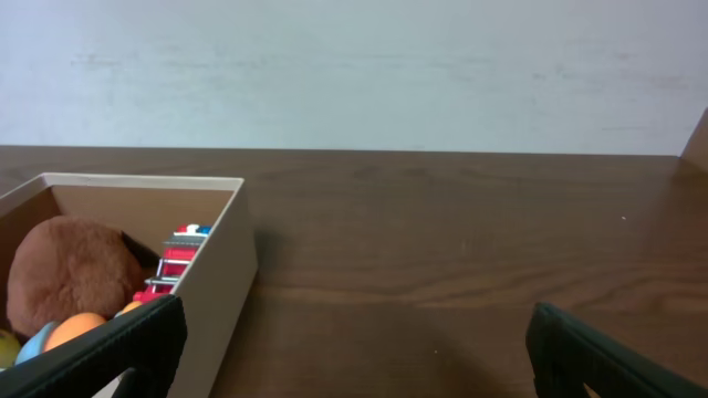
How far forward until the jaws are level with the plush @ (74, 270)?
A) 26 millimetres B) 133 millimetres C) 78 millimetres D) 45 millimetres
B
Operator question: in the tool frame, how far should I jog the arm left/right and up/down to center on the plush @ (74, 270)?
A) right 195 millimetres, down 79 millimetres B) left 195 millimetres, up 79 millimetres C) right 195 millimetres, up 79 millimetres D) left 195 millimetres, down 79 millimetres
D
